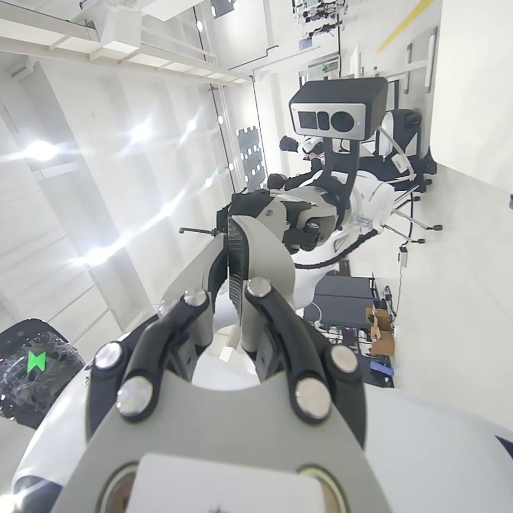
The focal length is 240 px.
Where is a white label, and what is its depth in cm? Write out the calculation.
Pixel: (176, 491)
Edges: (133, 490), (321, 490)
Size in pixels = 321 − 133 = 188 px
Physical size ≈ 3.6 cm
Distance from the camera = focal length × physical size ÷ size in pixels = 240 × 3.6 ÷ 188 = 4.6 cm
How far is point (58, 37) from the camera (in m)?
3.928
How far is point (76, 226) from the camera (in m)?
4.387
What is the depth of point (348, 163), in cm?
23.2
